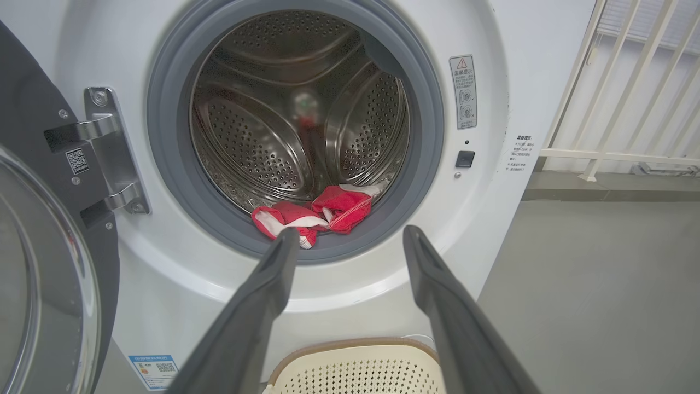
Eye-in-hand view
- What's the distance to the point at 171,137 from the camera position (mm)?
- roughly 279 millimeters
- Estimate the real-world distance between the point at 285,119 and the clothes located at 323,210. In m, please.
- roughly 0.288 meters
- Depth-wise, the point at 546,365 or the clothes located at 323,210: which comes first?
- the clothes located at 323,210
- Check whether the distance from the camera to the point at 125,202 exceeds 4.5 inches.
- yes
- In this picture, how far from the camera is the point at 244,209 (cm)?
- roughly 41.0 centimeters
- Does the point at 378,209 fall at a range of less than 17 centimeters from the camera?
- no
